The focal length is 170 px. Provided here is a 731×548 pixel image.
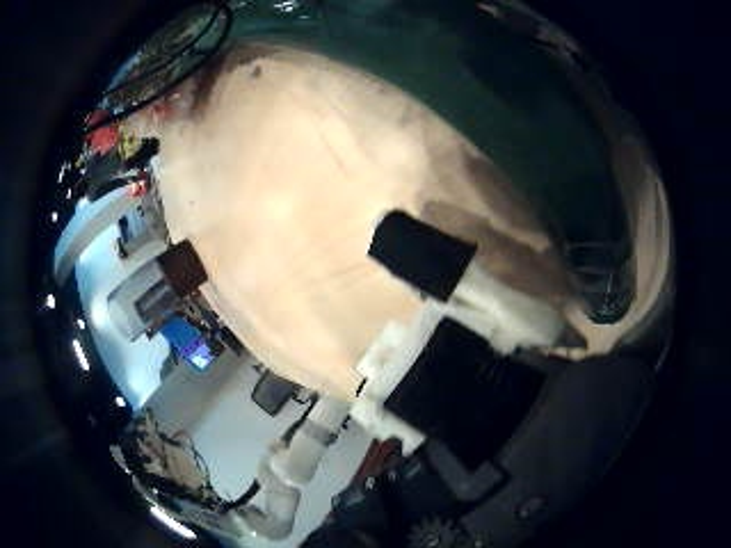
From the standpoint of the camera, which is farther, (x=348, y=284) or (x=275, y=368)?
(x=275, y=368)

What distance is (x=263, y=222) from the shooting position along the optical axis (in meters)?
0.12

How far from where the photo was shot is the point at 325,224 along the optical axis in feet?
0.30

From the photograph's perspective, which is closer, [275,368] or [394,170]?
[394,170]

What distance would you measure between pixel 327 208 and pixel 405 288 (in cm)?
6.0

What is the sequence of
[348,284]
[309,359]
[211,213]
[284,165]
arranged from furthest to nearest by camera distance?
[309,359], [211,213], [348,284], [284,165]

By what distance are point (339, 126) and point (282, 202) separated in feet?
0.19

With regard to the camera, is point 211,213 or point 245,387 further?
point 245,387

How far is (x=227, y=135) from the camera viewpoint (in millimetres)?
86

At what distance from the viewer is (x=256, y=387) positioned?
171.9cm

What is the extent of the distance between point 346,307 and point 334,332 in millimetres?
44

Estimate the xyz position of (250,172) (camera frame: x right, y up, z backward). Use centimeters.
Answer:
(-7.6, 6.8, -9.6)

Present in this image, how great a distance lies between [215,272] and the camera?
0.26 meters

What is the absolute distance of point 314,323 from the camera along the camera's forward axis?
0.16 metres

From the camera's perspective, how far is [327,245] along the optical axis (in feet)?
0.33

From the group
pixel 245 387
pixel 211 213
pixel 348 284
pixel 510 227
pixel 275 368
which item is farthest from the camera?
pixel 245 387

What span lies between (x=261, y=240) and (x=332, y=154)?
3.79 inches

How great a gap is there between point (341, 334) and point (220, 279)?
0.26 meters

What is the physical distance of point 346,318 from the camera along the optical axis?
0.13 meters

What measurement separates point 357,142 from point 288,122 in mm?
43

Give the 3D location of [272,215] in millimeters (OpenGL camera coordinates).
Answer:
(-60, 37, -108)

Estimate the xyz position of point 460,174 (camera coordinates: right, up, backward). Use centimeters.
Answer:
(3.7, 3.5, -5.3)

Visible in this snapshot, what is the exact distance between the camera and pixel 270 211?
107 millimetres
